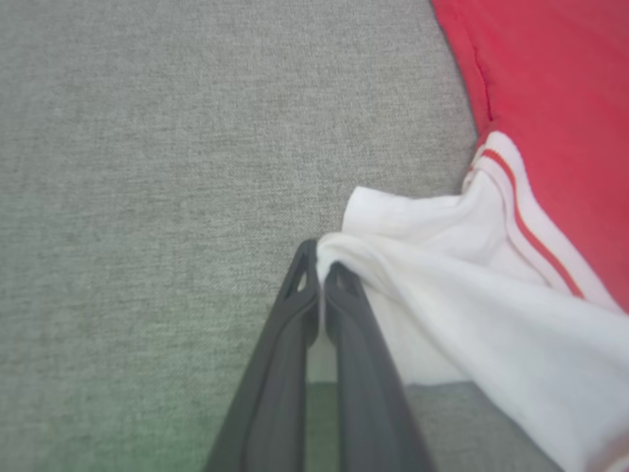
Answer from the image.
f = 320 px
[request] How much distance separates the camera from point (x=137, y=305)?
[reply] It's about 4.0 inches away.
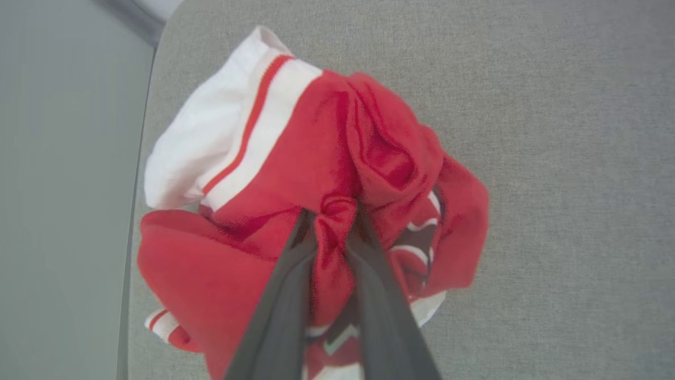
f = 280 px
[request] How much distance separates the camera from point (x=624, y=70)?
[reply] It's about 7.8 inches away.
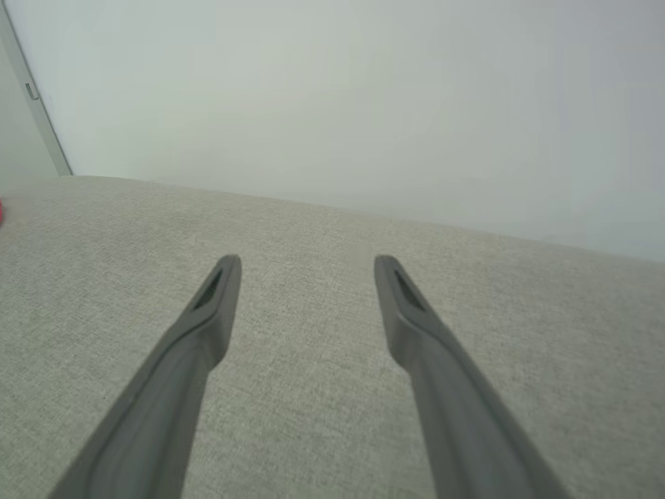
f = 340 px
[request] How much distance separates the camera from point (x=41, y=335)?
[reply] It's about 7.4 inches away.
